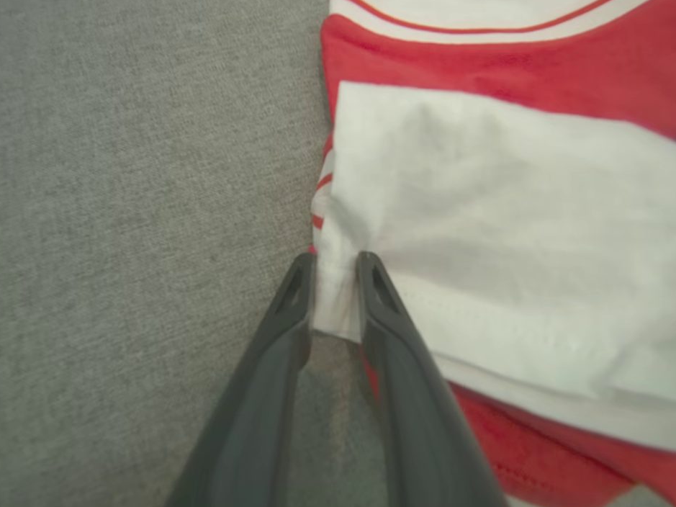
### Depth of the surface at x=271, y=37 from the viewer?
5.6 inches

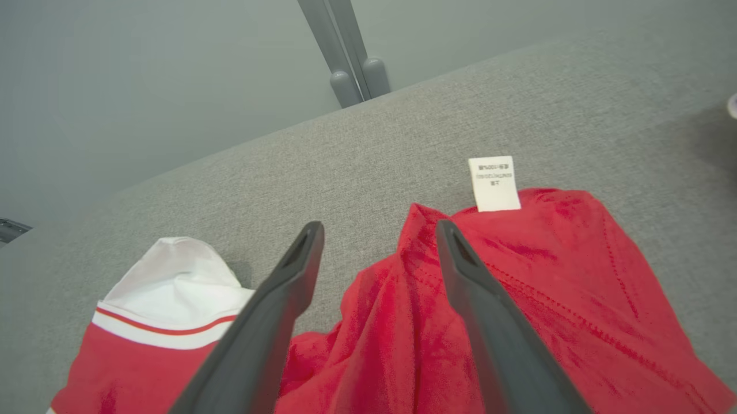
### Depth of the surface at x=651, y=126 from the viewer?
7.1 inches

